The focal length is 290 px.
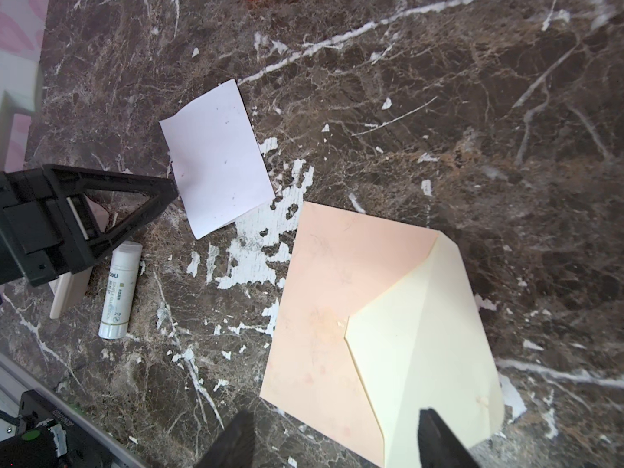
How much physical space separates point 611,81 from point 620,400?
0.166m

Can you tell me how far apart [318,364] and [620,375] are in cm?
18.3

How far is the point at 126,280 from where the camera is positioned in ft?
1.086

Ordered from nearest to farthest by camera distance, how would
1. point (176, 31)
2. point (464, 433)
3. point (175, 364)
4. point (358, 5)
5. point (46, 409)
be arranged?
point (464, 433)
point (358, 5)
point (175, 364)
point (176, 31)
point (46, 409)

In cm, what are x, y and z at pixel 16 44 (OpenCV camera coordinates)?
(-50.5, -30.6, 54.4)

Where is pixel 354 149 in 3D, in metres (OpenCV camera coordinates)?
(0.034, -0.062, 0.228)

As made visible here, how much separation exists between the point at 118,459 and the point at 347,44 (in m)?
0.465

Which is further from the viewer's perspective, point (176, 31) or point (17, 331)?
point (17, 331)

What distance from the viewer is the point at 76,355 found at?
39.7 centimetres

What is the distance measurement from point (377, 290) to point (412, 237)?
1.73 inches

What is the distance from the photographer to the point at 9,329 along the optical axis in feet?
1.608

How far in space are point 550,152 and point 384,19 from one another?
0.152 m

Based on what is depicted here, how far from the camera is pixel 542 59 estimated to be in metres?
0.170

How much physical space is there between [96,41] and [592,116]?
0.562 m

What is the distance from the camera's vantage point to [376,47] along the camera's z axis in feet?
0.737

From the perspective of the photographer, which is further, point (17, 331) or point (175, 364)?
point (17, 331)

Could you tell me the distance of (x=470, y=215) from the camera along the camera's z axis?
185 mm

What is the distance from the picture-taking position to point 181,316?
1.016ft

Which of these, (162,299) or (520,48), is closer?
(520,48)

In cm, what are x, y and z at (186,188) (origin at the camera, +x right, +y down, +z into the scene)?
(-11.7, -4.0, 28.5)

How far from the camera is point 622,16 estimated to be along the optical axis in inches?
6.00

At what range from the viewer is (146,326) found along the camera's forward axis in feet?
1.098

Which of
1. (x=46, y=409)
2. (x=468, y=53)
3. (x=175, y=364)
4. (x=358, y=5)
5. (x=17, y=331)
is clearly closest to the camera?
(x=468, y=53)
